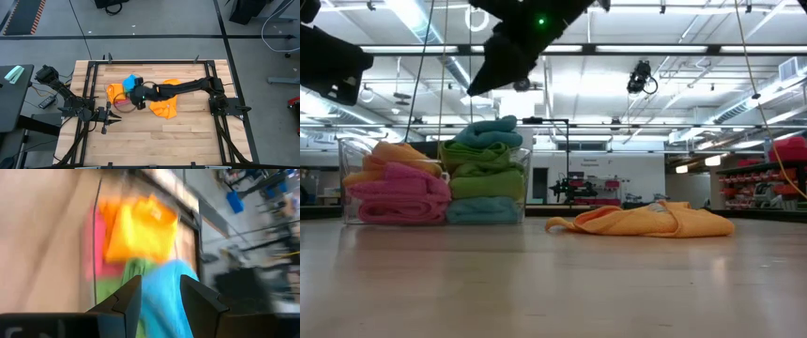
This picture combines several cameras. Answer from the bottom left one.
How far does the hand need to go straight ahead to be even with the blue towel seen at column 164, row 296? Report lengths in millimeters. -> 56
